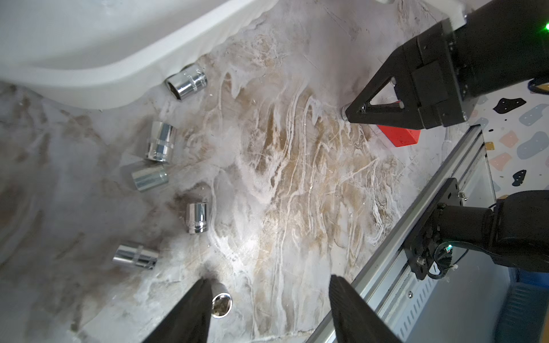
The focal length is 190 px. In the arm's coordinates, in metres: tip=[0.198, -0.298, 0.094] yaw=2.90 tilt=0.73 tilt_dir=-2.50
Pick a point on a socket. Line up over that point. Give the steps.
Socket: at (221, 301)
Spot straight below the gripper: (224, 247)
Gap right in the picture ≈ -0.010 m
Gap up in the picture ≈ -0.027 m
Picture right, in the arm's axes = (cos(yaw), sin(yaw)) = (cos(2.90), sin(2.90)) = (-0.971, 0.239)
Picture up, in the arm's axes = (-sin(yaw), cos(yaw)) = (-0.239, -0.971)
Move = gap right × picture right + gap up × picture up = -0.010 × (-0.971, 0.239) + (-0.027) × (-0.239, -0.971) = (0.016, 0.024) m
Goal = tip + move = (0.198, -0.298) + (0.016, 0.024) = (0.214, -0.274) m
Distance to move = √(0.016² + 0.024²) = 0.029 m
Already lined up (within 0.02 m)? 0.029 ≥ 0.02, so no
